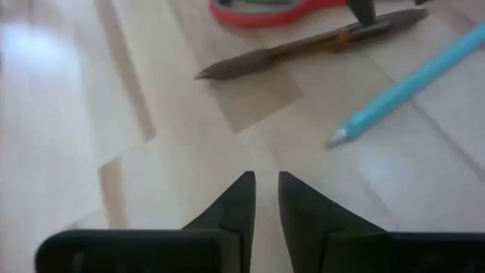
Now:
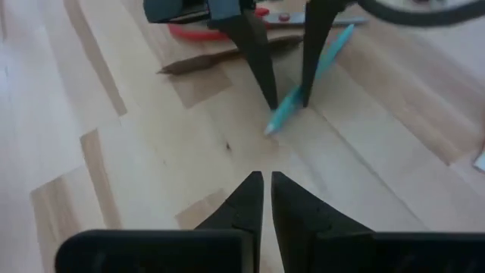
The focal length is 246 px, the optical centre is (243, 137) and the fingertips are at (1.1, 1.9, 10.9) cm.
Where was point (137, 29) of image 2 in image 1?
[169, 15]
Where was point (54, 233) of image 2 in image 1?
out of view
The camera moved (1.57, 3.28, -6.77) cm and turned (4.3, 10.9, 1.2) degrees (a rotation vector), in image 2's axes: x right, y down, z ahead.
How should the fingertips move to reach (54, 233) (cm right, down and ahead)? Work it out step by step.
In image 1: out of view, so can't triangulate
Depth by eye ~ 16.9 cm
Right of the camera ~ -13.2 cm
Down from the camera ~ 6.6 cm
Offset = (right, down, depth) - fingertips = (-13.2, 6.6, 16.9) - (1.1, 1.9, 10.9) = (-14.3, 4.7, 6.0) cm
Between the fingers? no
